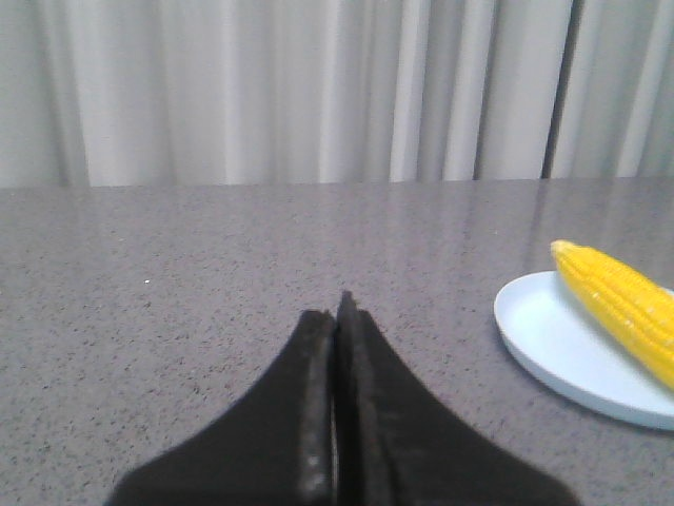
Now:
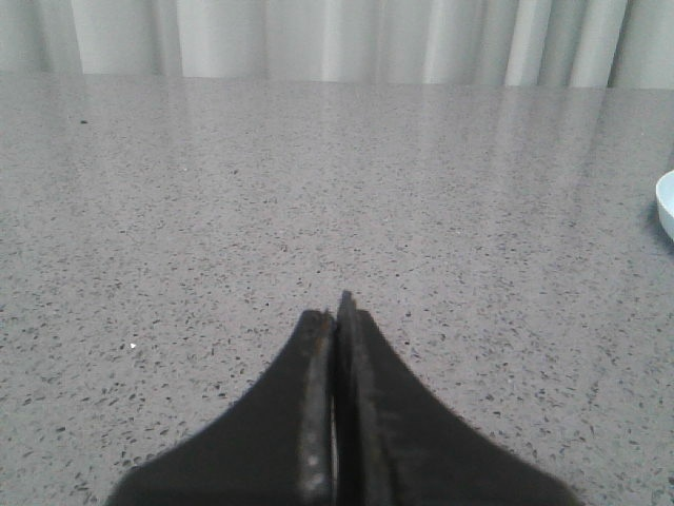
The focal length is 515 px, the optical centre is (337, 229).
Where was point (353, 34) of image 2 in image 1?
[253, 144]
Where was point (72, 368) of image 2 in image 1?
out of view
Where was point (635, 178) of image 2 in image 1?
[486, 285]
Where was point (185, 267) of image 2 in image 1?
[106, 425]
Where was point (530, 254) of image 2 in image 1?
hidden
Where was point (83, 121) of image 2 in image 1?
out of view
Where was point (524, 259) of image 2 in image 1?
hidden
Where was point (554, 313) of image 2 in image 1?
hidden
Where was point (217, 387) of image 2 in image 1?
out of view
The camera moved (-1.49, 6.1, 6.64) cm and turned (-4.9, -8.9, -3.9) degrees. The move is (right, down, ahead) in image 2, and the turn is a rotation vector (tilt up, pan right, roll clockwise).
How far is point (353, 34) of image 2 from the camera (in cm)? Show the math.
In image 1: (253, 144)
Lens distortion: small
Corrected for the turn = (253, 144) rotated by (4.9, 8.9, 3.9) degrees = (340, 96)
Parallax in y = 96 - 34 = 62 px
Pixels from centre = 96 - 229 = -133 px
Depth = (focal length * move down - pixels from centre * move ahead) / parallax = (515 * 6.1 - (-133) * 6.64) / 62 = (3141.5 - (-883.12)) / 62 = 4024.62 / 62 = 64.9 cm
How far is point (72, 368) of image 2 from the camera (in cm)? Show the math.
In image 1: out of view, so can't triangulate
Depth ≈ 20.2 cm
